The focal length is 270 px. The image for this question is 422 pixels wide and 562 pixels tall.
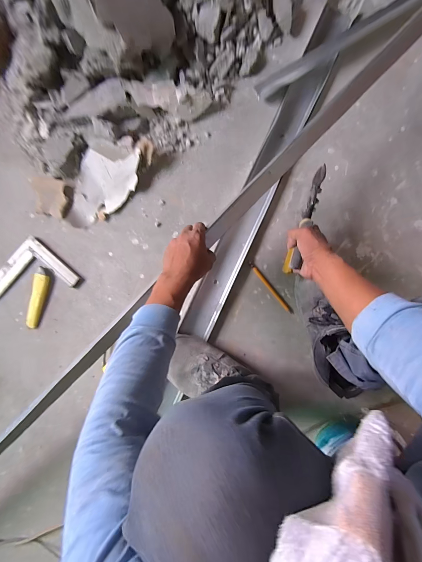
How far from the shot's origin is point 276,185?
0.65 metres

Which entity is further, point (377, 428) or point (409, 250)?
point (409, 250)

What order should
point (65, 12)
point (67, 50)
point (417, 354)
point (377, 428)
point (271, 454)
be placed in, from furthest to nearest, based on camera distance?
point (67, 50), point (65, 12), point (417, 354), point (377, 428), point (271, 454)

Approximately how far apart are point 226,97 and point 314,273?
1.590ft

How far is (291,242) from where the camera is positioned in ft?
1.66

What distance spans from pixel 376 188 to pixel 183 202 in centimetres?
46.4

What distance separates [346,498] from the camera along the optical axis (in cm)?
16.4

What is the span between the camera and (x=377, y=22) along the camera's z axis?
1.985 feet

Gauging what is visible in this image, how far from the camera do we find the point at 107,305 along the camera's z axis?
0.67 metres

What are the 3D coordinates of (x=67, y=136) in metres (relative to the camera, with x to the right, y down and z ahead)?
(-0.340, -0.342, 0.631)

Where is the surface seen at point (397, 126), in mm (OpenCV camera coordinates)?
(441, -366, 629)

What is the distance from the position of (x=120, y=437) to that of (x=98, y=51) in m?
0.76

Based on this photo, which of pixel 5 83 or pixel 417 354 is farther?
pixel 5 83

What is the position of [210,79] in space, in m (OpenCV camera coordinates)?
(-0.002, -0.480, 0.634)

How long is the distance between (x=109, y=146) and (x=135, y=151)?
6.1 cm

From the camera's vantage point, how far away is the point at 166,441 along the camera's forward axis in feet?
0.68

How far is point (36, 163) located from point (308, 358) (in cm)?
83.2

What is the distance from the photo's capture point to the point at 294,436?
0.23m

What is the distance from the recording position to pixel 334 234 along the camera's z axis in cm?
65.4

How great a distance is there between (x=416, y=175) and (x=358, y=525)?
73.2 centimetres

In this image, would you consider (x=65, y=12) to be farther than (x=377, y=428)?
Yes

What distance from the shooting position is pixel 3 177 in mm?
664

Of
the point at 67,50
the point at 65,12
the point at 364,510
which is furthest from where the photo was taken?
the point at 67,50
